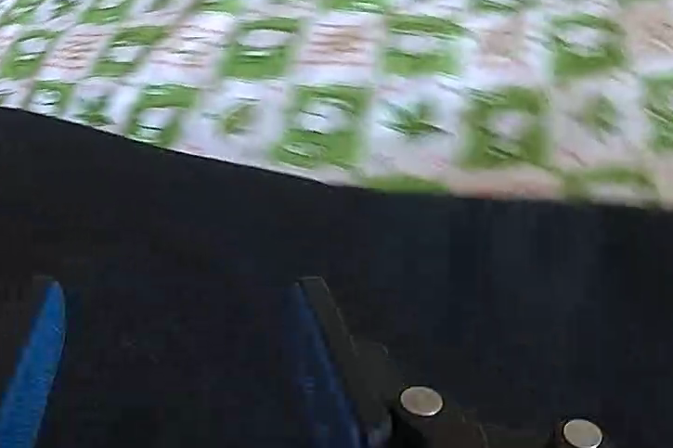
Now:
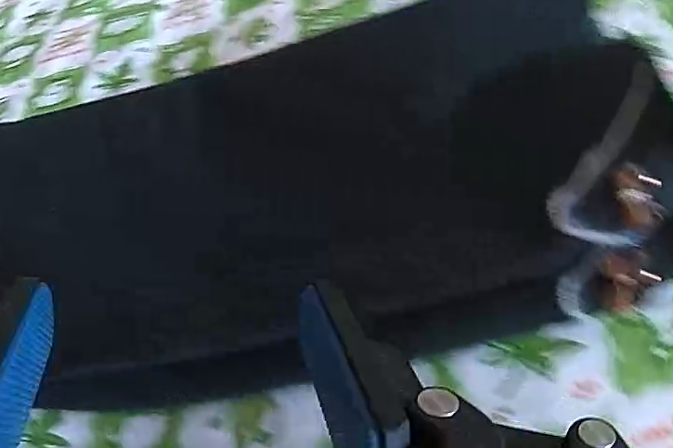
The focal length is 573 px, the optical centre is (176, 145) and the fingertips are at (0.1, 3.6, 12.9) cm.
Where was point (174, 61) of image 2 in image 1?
[493, 120]
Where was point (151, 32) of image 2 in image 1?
[455, 65]
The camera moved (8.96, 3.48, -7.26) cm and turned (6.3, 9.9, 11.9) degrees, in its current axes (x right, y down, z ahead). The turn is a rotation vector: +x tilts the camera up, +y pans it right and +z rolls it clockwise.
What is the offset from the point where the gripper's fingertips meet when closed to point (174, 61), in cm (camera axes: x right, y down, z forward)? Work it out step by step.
Match in image 1: (493, 120)
Lens distortion: too large to triangulate
Depth ≈ 29.9 cm
Right of the camera = (x − centre x) × depth / focal length = (174 − 176) × 29.9 / 573 = -0.1 cm
Down from the camera = (y − centre y) × depth / focal length = (61 − 145) × 29.9 / 573 = -4.4 cm
Offset = (right, down, depth) − fingertips = (-0.1, -4.4, 29.9) − (0.1, 3.6, 12.9) = (-0.2, -8.0, 17.0) cm
If I closed now, would that point be between the fingertips? no
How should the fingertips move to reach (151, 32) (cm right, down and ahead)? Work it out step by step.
Match in image 1: (455, 65)
Lens distortion: too large to triangulate
Depth ≈ 32.4 cm
Right of the camera = (x − centre x) × depth / focal length = (151 − 176) × 32.4 / 573 = -1.4 cm
Down from the camera = (y − centre y) × depth / focal length = (32 − 145) × 32.4 / 573 = -6.4 cm
Offset = (right, down, depth) − fingertips = (-1.4, -6.4, 32.4) − (0.1, 3.6, 12.9) = (-1.5, -10.0, 19.5) cm
If I closed now, would that point be between the fingertips? no
